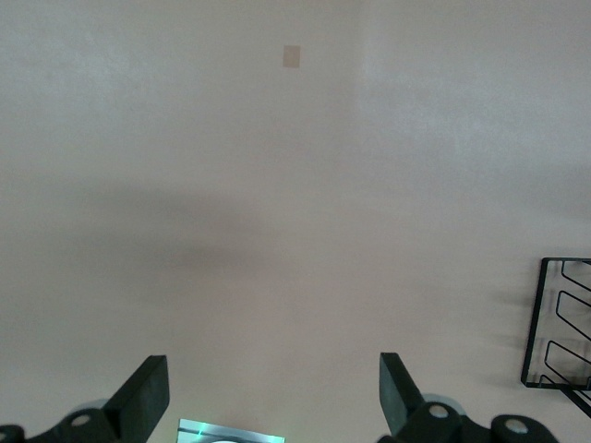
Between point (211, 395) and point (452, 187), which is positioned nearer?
point (452, 187)

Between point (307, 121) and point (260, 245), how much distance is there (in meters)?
0.20

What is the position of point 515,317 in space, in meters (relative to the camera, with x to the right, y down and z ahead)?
(0.355, 0.150, 0.580)

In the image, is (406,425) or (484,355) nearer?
(406,425)

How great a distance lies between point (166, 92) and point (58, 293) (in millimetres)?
385

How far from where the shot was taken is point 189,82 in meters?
0.52

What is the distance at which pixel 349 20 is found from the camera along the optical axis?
49.8 centimetres

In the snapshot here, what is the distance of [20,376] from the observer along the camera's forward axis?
638 mm

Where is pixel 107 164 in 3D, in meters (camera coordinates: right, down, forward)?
(-0.297, -0.095, 0.554)

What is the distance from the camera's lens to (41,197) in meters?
0.57

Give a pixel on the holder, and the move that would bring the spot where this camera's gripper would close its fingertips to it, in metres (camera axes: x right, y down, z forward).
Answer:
[560, 323], offset (0.439, 0.098, 0.414)

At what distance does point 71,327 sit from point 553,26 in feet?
2.88

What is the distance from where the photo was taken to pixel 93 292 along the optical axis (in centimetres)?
60.0

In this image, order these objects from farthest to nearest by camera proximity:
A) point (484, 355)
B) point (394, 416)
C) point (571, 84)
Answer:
point (484, 355), point (571, 84), point (394, 416)

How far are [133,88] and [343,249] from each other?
0.40 m

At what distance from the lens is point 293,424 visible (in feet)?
2.08

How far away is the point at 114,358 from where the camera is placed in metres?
0.62

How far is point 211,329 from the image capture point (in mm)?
605
